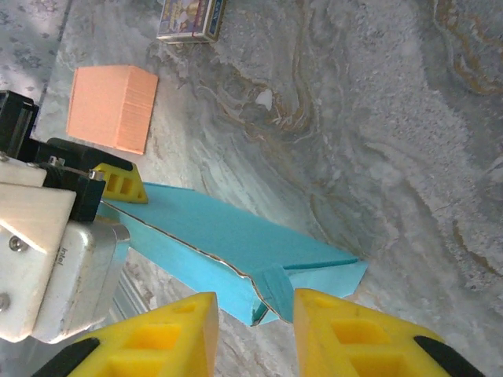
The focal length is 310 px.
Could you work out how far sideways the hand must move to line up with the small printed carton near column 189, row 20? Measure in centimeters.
7.1 centimeters to the left
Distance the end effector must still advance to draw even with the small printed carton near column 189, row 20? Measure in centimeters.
32.1 centimeters
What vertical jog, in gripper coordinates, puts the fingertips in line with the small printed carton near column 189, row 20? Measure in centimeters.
9.8 centimeters up
